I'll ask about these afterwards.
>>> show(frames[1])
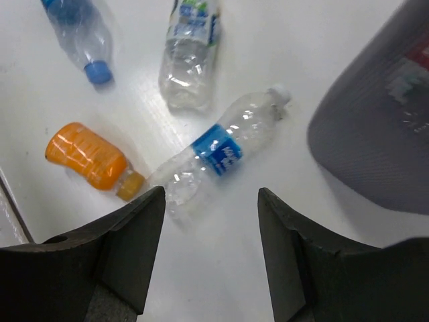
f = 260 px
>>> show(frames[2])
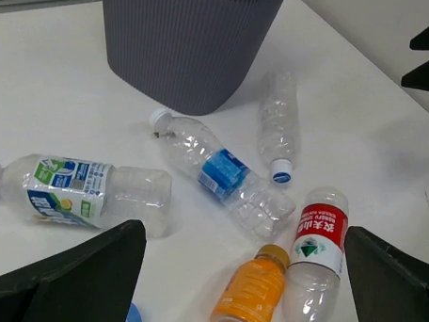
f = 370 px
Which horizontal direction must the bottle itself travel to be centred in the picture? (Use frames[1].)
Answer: right
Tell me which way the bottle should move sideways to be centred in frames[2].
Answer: left
